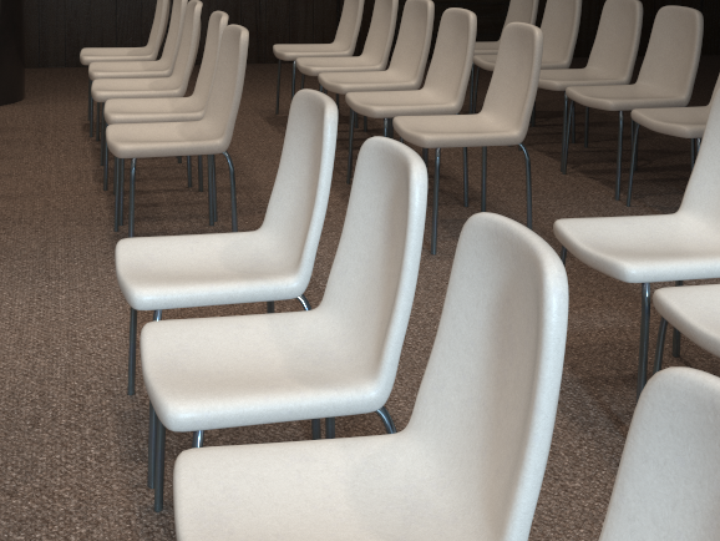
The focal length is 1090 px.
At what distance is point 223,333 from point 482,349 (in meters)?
0.74

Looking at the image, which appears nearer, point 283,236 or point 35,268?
point 283,236

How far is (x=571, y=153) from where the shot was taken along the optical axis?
20.7 ft

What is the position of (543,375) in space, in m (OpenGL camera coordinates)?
(0.25, -0.14, -1.60)

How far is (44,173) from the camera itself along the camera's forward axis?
5507 millimetres

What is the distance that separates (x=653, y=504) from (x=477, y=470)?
52 centimetres

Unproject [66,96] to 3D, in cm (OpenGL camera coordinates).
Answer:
(-208, 120, -758)

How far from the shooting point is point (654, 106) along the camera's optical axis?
5346 mm

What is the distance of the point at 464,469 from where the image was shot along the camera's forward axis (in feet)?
6.16

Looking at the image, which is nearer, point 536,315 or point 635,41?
point 536,315

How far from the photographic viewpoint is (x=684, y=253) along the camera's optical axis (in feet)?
10.2

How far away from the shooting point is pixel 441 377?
6.45ft

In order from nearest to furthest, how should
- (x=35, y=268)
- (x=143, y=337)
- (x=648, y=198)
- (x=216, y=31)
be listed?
(x=143, y=337) < (x=35, y=268) < (x=216, y=31) < (x=648, y=198)

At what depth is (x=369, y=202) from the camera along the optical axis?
243 cm

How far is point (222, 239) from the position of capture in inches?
120

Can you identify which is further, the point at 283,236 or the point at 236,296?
the point at 283,236

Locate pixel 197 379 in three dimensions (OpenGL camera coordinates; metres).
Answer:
(-0.32, -0.21, -2.23)

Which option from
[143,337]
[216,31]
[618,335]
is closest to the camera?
[143,337]

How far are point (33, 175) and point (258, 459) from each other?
3.93m

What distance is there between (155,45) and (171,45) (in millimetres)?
285

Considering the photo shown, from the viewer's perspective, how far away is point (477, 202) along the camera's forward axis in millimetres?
5270

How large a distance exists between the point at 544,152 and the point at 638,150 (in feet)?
1.87

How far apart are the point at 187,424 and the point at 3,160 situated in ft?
13.4
